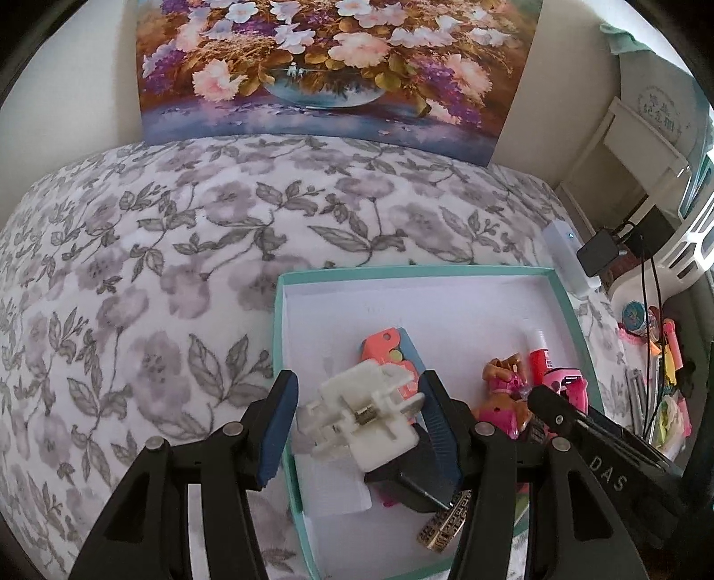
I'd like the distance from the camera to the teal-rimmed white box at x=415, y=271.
22.2 centimetres
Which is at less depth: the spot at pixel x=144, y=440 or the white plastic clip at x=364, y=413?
the white plastic clip at x=364, y=413
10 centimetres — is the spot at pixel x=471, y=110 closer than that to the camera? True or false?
false
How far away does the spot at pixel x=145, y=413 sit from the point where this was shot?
15.5 centimetres
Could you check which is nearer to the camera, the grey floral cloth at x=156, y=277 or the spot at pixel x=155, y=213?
the grey floral cloth at x=156, y=277
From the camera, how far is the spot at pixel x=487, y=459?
6.0 centimetres
